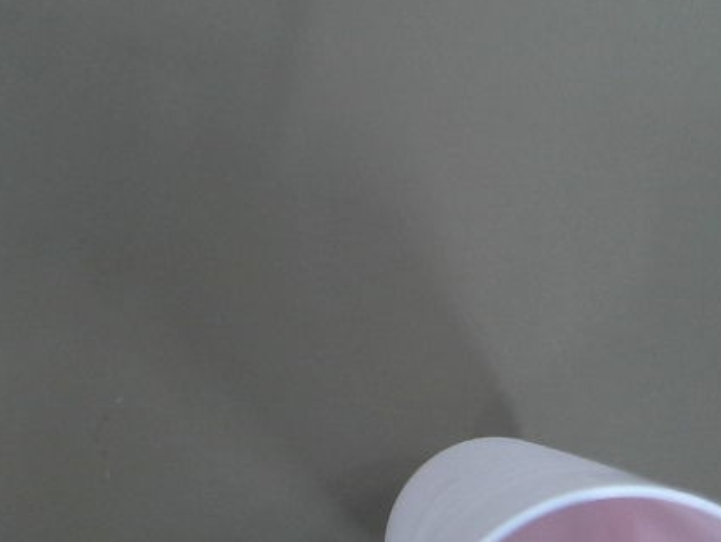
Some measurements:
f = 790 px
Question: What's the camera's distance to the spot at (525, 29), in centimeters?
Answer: approximately 24.5 cm

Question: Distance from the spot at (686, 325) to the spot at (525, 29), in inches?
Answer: approximately 4.3 in

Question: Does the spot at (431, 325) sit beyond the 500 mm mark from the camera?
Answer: no

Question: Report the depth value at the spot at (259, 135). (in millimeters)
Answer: approximately 238 mm

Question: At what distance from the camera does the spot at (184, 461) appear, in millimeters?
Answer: approximately 242 mm

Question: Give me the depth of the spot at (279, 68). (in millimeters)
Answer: approximately 238 mm

